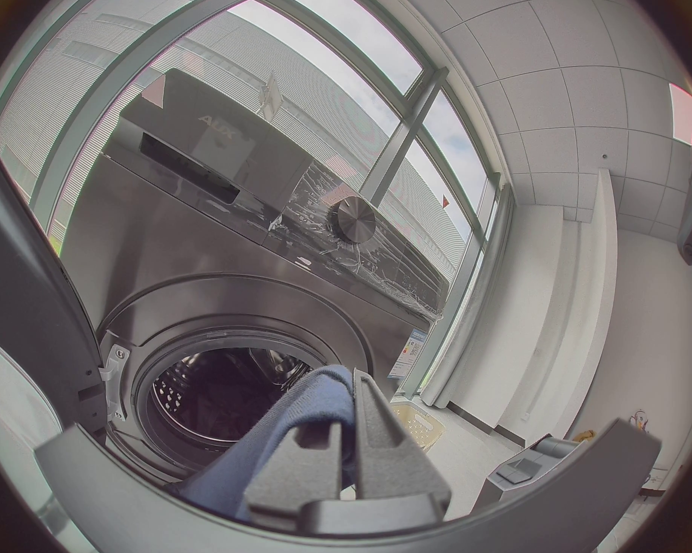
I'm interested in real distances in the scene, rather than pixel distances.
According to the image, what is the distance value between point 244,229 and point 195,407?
0.410 metres

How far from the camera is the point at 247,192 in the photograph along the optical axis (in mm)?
169

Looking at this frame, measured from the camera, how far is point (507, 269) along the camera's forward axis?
6.410ft

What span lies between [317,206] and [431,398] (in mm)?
2348

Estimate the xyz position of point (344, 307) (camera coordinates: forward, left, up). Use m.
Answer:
(0.266, 0.002, -0.042)

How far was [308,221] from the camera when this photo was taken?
0.208 metres

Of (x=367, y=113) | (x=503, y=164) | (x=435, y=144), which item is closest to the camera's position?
(x=367, y=113)

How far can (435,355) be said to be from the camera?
1.911 m

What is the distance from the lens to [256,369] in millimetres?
516

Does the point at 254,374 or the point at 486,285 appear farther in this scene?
the point at 486,285

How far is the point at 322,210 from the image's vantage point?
0.216m

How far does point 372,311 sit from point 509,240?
8.961 feet

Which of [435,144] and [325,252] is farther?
[435,144]

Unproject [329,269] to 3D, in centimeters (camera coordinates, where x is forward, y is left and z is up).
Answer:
(23.9, 2.0, 0.8)

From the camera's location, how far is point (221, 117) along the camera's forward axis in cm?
14.1

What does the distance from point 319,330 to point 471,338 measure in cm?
230.0

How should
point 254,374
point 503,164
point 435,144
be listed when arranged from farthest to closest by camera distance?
1. point 503,164
2. point 435,144
3. point 254,374

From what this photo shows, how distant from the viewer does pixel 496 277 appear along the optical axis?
1950 mm

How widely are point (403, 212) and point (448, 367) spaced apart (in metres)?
1.672

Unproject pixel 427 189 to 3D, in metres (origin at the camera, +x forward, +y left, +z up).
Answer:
(1.439, -0.669, 0.706)

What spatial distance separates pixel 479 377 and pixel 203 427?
2.450 meters

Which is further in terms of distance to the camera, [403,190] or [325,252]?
[403,190]

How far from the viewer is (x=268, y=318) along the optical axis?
22.5 cm
